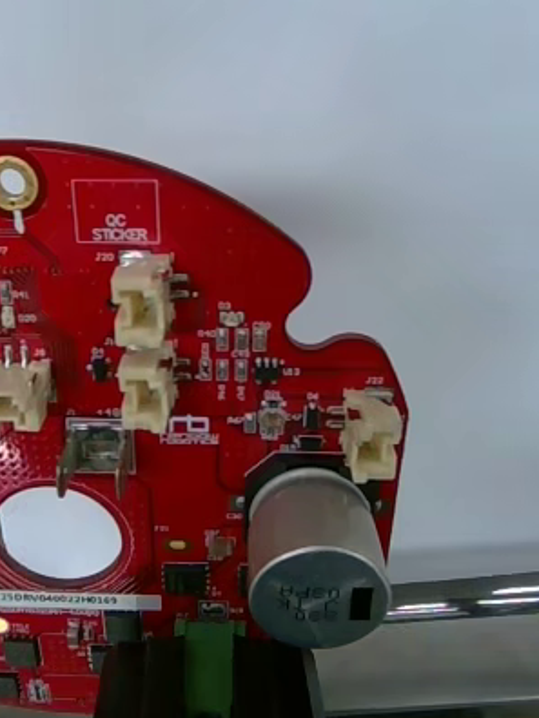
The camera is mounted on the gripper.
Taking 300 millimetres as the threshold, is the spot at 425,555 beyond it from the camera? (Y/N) N
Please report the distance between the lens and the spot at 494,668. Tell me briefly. The depth is 185 millimetres.
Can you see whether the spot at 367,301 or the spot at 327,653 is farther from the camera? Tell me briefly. The more distant is the spot at 327,653.
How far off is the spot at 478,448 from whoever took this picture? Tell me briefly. Estimated at 183 millimetres.
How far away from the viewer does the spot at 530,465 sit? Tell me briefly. I'd estimate 187 millimetres.
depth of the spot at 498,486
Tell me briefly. Around 188 millimetres.
